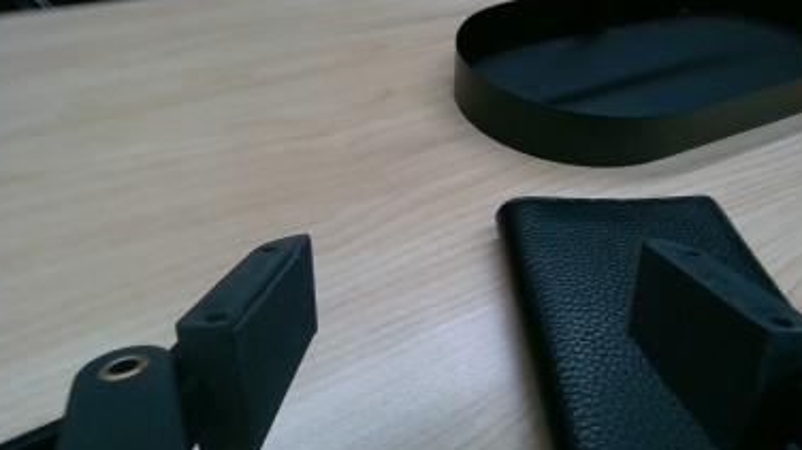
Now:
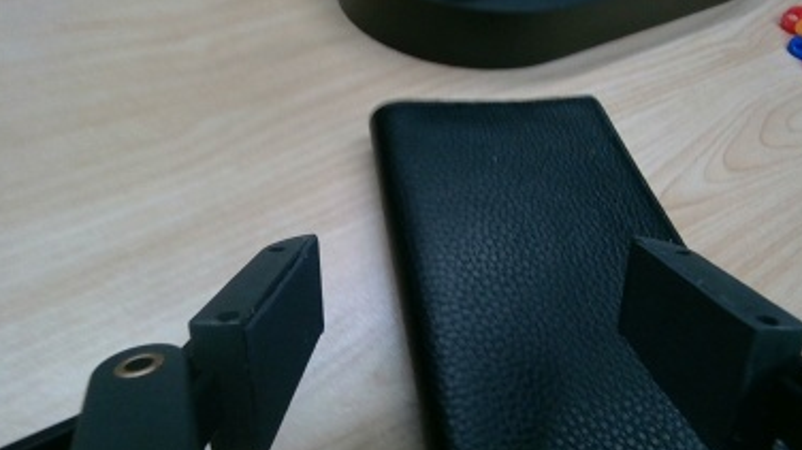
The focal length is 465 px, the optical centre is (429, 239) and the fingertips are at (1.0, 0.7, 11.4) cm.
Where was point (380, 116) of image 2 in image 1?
[506, 210]
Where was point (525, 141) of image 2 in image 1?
[647, 238]
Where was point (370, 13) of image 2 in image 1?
[487, 116]
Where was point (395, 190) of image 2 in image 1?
[522, 276]
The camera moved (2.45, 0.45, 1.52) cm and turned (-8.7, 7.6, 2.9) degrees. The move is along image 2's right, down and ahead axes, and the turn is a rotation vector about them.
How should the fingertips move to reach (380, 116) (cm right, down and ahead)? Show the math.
Match in image 1: (506, 210)
Lens distortion: small
Corrected for the turn = (506, 210) rotated by (8.7, -7.6, -2.9) degrees = (441, 136)
Disparity in x = 441 - 380 = 61 px
Pixels from centre = 441 - 429 = 12 px
Depth = (focal length × move right - pixels from centre × move ahead) / disparity = (465 × 2.45 - 12 × 1.52) / 61 = (1139.25 - 18.24) / 61 = 1121.01 / 61 = 18.4 cm
Right of the camera = (x - centre x) × depth / focal length = (380 - 429) × 18.4 / 465 = -1.9 cm
Down from the camera = (y - centre y) × depth / focal length = (116 - 239) × 18.4 / 465 = -4.9 cm
Offset = (right, down, depth) - fingertips = (-1.9, -4.9, 18.4) - (1.0, 0.7, 11.4) = (-2.9, -5.6, 7.0) cm
Between the fingers? no
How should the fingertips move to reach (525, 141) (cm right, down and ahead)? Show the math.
Match in image 1: (647, 238)
Lens distortion: small
Corrected for the turn = (647, 238) rotated by (8.7, -7.6, -2.9) degrees = (576, 159)
Disparity in x = 576 - 525 = 51 px
Pixels from centre = 576 - 429 = 147 px
Depth = (focal length × move right - pixels from centre × move ahead) / disparity = (465 × 2.45 - 147 × 1.52) / 51 = (1139.25 - 223.44) / 51 = 915.81 / 51 = 18.0 cm
Right of the camera = (x - centre x) × depth / focal length = (525 - 429) × 18.0 / 465 = 3.7 cm
Down from the camera = (y - centre y) × depth / focal length = (141 - 239) × 18.0 / 465 = -3.8 cm
Offset = (right, down, depth) - fingertips = (3.7, -3.8, 18.0) - (1.0, 0.7, 11.4) = (2.7, -4.5, 6.6) cm
Between the fingers? no
